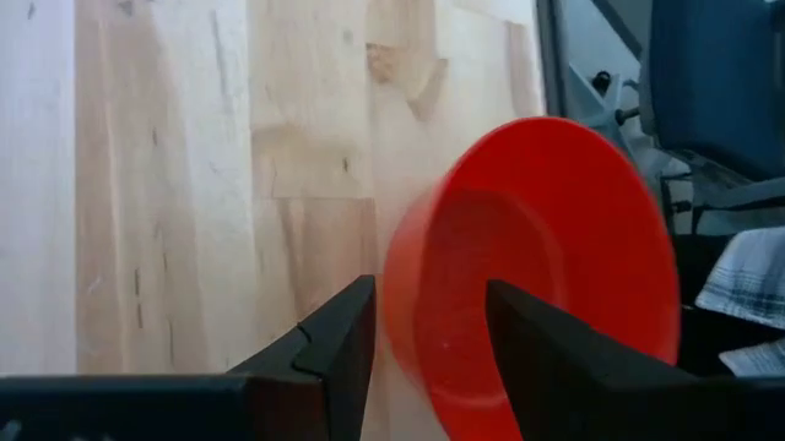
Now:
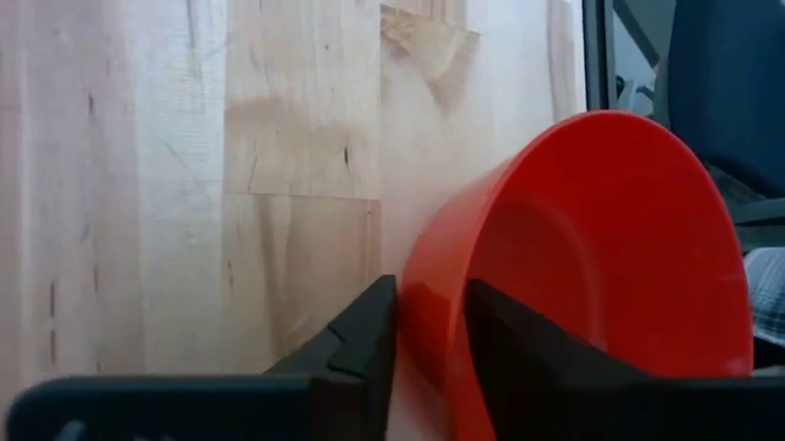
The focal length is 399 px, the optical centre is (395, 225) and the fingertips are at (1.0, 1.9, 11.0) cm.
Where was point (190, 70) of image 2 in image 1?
[224, 107]
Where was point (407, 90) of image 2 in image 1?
[391, 109]
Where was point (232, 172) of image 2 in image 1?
[258, 182]
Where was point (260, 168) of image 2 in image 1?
[279, 178]
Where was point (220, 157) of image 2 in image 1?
[249, 171]
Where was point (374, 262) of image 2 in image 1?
[371, 249]
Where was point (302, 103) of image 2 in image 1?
[308, 126]
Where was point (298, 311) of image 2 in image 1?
[315, 289]
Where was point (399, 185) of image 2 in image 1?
[388, 186]
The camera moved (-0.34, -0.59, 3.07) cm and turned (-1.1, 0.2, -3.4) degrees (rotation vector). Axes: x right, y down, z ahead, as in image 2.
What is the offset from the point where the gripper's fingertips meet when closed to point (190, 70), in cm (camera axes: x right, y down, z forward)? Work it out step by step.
Same point in image 1: (224, 107)
Lens distortion: small
Without the rotation = (224, 107) rotated by (1.1, -0.2, 3.4) degrees = (229, 88)
Disparity in x = 229 - 190 = 39 px
Pixels from centre = 229 - 395 = -166 px
Depth = (focal length · move right - pixels from centre · move ahead) / disparity = (399 · (-0.34) - (-166) · 3.07) / 39 = (-135.66 - (-509.62)) / 39 = 373.96 / 39 = 9.6 cm
Right of the camera = (x - centre x) · depth / focal length = (190 - 395) · 9.6 / 399 = -4.9 cm
Down from the camera = (y - centre y) · depth / focal length = (70 - 225) · 9.6 / 399 = -3.7 cm
Offset = (right, down, depth) - fingertips = (-4.9, -3.7, 9.6) - (1.0, 1.9, 11.0) = (-5.9, -5.6, -1.4) cm
Is that point where the fingertips would close? no
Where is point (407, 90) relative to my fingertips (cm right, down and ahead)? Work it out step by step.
Same point in image 1: (391, 109)
Lens distortion: small
Without the rotation = (391, 109) rotated by (1.1, -0.2, 3.4) degrees = (397, 101)
Disparity in y = 101 - 90 = 11 px
Pixels from centre = 101 - 225 = -124 px
Depth = (focal length · move down - pixels from centre · move ahead) / disparity = (399 · (-0.59) - (-124) · 3.07) / 11 = (-235.41 - (-380.68)) / 11 = 145.27 / 11 = 13.2 cm
Right of the camera = (x - centre x) · depth / focal length = (407 - 395) · 13.2 / 399 = 0.4 cm
Down from the camera = (y - centre y) · depth / focal length = (90 - 225) · 13.2 / 399 = -4.5 cm
Offset = (right, down, depth) - fingertips = (0.4, -4.5, 13.2) - (1.0, 1.9, 11.0) = (-0.6, -6.4, 2.2) cm
Is that point where the fingertips would close? no
